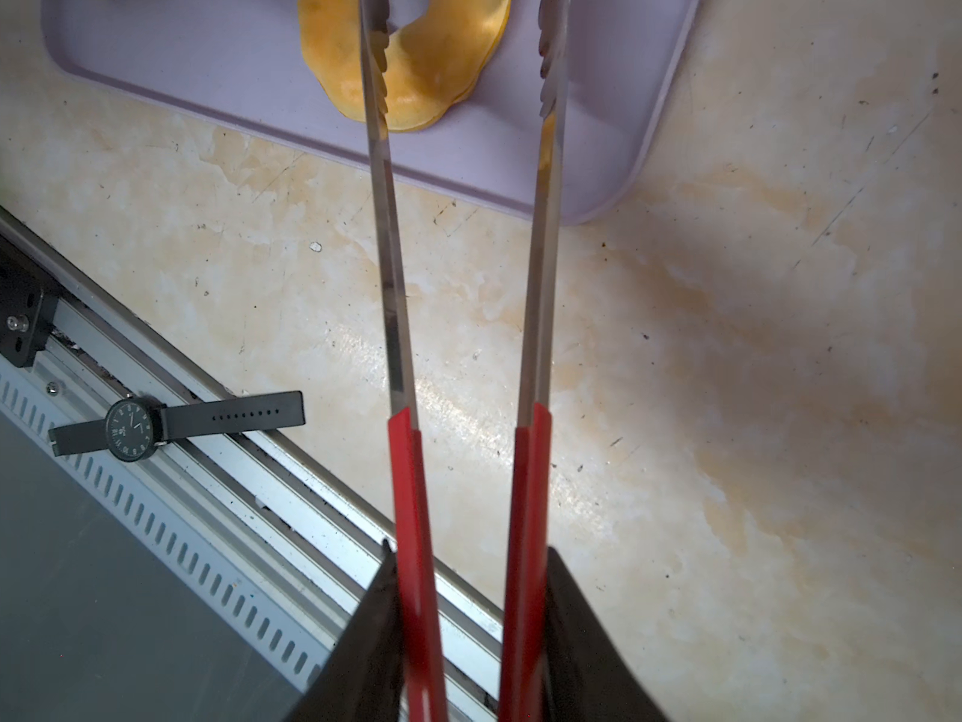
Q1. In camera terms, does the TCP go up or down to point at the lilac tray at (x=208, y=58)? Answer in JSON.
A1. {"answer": "up"}

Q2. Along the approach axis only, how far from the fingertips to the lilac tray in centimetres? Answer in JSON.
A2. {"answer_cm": 23}

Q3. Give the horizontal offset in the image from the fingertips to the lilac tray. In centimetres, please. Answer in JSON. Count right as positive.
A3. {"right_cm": -15}

